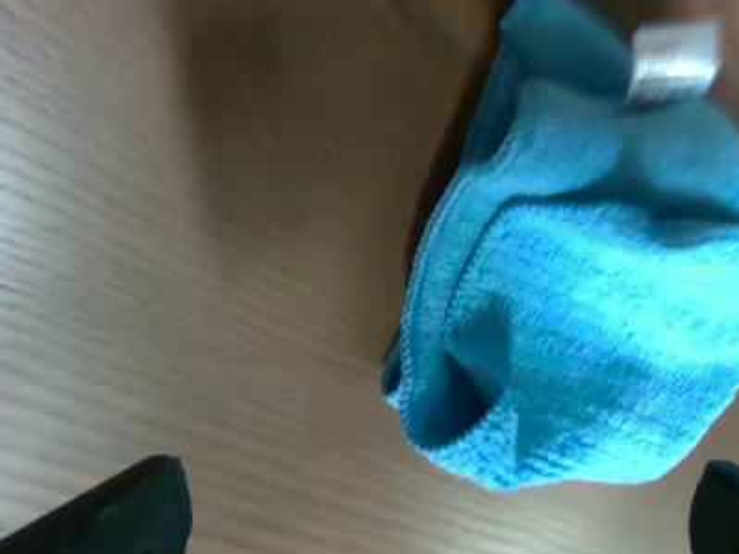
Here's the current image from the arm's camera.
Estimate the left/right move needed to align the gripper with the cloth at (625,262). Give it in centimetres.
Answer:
Right 5.2 cm.
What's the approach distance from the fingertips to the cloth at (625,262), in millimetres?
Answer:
76 mm.
